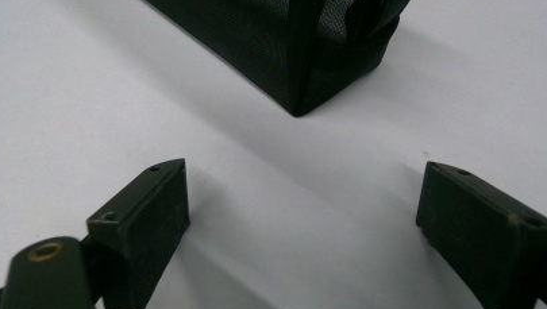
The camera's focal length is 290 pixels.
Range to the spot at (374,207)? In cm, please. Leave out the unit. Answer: 10.3
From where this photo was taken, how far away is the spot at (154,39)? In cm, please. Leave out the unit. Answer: 14.5
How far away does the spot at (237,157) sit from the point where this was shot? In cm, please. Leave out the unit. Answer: 11.3
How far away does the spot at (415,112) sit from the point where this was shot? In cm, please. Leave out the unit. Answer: 12.2
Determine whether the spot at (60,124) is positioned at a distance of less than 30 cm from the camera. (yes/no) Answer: Yes.
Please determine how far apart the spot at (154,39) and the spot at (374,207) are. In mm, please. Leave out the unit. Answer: 128
